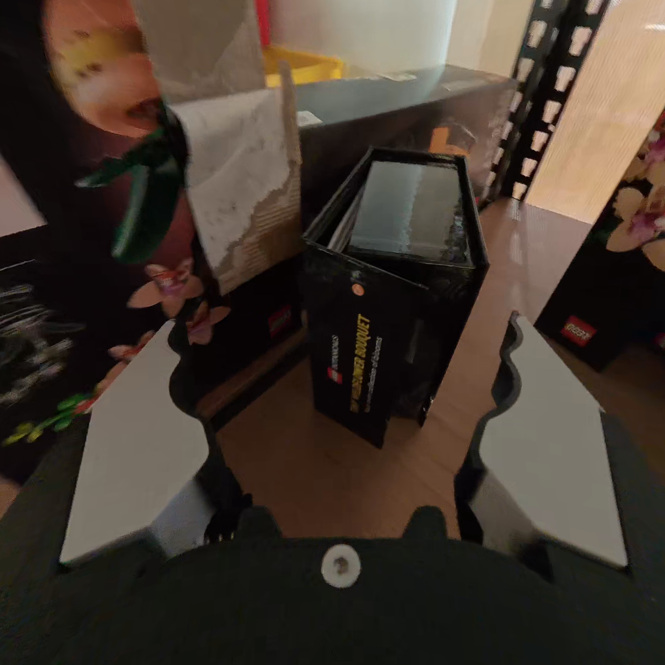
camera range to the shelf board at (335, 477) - 197 mm.
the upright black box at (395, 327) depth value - 139 mm.
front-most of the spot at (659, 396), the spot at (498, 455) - The spot at (498, 455).
